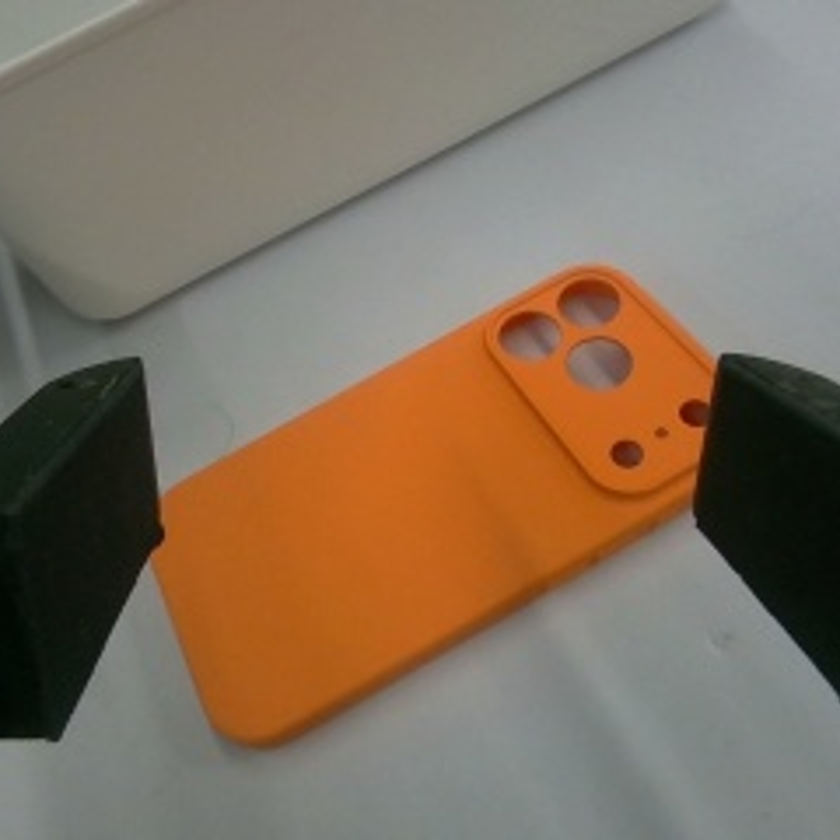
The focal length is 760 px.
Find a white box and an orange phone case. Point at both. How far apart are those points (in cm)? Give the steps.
White box: pixel (145, 131), depth ~ 20.6 cm
Orange phone case: pixel (502, 460), depth ~ 19.2 cm
Offset across the image ~ 13.0 cm
Depth offset = 20.6 - 19.2 = 1.4 cm
Total distance = sqrt(offset across the image**2 + depth offset**2) = sqrt(13.0**2 + 1.4**2) = 13.1 cm
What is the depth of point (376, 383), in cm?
21.3
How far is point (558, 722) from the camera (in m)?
0.17
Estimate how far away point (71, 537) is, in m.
0.08
